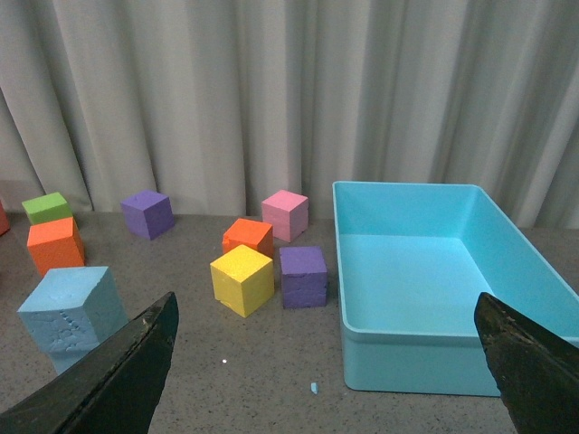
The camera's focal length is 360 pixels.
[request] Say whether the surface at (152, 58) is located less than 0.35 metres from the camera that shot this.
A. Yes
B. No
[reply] B
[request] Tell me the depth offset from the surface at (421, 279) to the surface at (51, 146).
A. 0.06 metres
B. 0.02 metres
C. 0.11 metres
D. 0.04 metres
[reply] C
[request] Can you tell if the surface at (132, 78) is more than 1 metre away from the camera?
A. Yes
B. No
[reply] B
